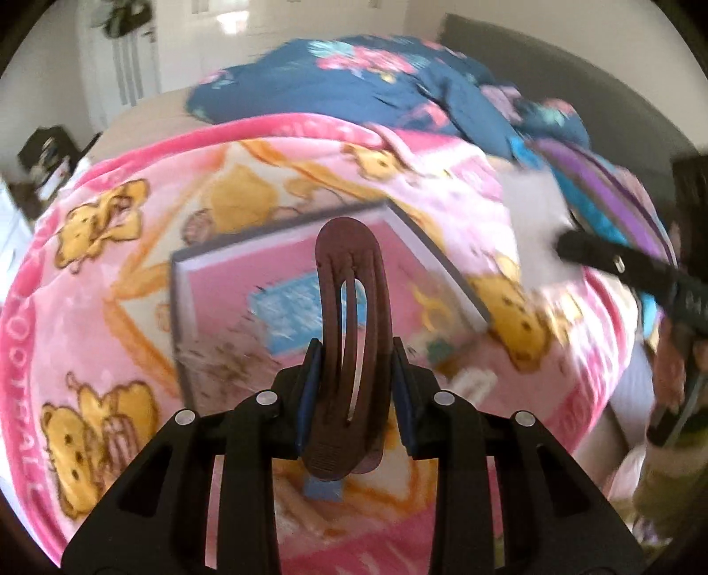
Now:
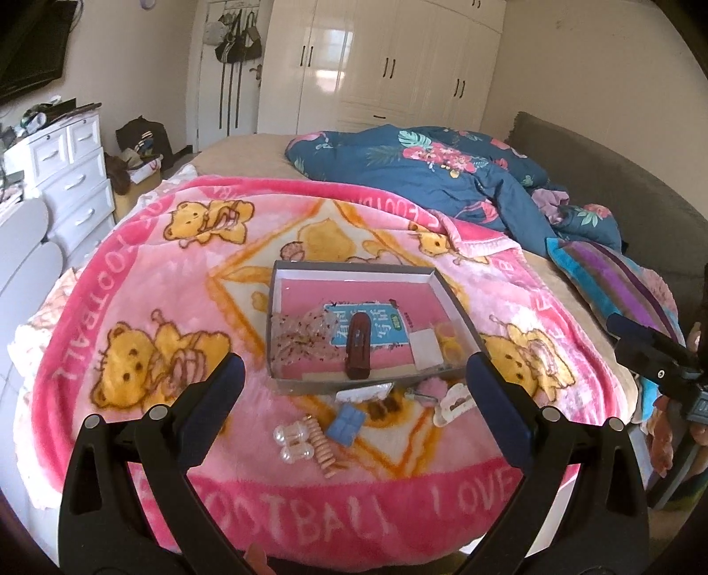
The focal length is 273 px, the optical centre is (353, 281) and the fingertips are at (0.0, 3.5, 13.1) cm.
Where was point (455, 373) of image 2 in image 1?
[451, 353]
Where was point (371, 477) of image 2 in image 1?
[378, 523]
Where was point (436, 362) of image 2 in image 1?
[421, 338]
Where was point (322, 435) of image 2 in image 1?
[300, 500]
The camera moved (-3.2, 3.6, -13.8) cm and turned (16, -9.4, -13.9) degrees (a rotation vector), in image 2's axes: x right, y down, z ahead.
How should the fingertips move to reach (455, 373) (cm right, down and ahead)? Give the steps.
Match in image 1: (451, 353)
Lens distortion: small
Without the rotation = (451, 353) rotated by (-16, 9.4, 13.9) degrees = (488, 487)
Parallax in y = 487 − 373 = 114 px
Pixels from centre = 487 − 281 = 206 px
Depth = (focal length × move down − pixels from centre × move ahead) / parallax = (273 × 3.6 − 206 × (-13.8)) / 114 = (982.8 − (-2842.8)) / 114 = 3825.6 / 114 = 33.6 cm
Right of the camera ≈ 13.6 cm
Down from the camera ≈ 12.3 cm
From the fingertips = (right, down, depth) − fingertips = (13.6, 12.3, 33.6) − (0.0, 3.5, 13.1) = (13.6, 8.8, 20.5) cm
Would the fingertips close on that exact spot? no
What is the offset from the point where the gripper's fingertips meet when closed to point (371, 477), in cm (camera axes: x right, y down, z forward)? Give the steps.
Match in image 1: (378, 523)
Lens distortion: too large to triangulate
Depth by eye ≈ 23.6 cm
Right of the camera ≈ 1.9 cm
Down from the camera ≈ 20.9 cm
From the fingertips = (right, down, depth) − fingertips = (1.9, 20.9, 23.6) − (0.0, 3.5, 13.1) = (1.9, 17.4, 10.5) cm
Would the fingertips close on that exact spot? no
